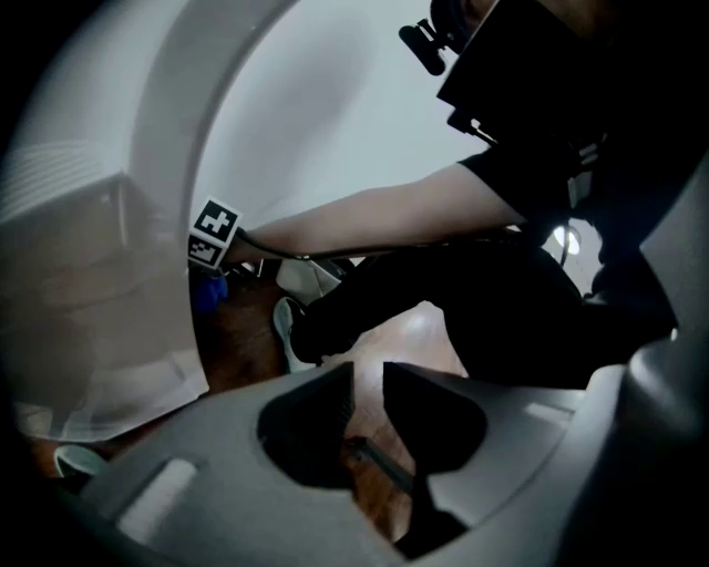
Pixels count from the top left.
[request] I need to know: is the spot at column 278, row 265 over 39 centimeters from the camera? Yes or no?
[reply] Yes.
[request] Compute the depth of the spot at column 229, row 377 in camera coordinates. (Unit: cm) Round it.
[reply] 30 centimeters.
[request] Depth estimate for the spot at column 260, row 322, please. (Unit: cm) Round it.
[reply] 43 centimeters.
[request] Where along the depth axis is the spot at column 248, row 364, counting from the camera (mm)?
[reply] 343 millimeters.
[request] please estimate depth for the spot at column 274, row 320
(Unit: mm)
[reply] 454 millimeters.
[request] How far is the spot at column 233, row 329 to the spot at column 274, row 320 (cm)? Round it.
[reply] 12 centimeters.
